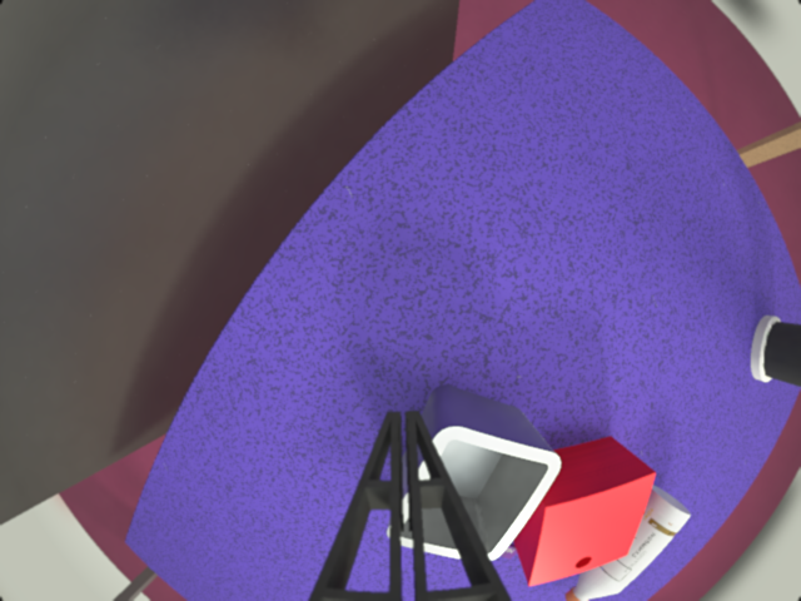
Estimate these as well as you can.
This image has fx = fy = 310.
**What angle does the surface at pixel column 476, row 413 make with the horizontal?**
Around 90 degrees.

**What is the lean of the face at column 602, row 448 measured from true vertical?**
Around 0 degrees.

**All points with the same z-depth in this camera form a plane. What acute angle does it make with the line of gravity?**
Around 86 degrees.

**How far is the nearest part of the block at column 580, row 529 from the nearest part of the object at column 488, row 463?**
Around 0.011 m.

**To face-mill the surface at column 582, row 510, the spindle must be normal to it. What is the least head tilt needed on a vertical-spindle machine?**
Around 0 degrees.

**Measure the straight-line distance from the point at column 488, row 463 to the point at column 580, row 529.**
Around 0.099 m.

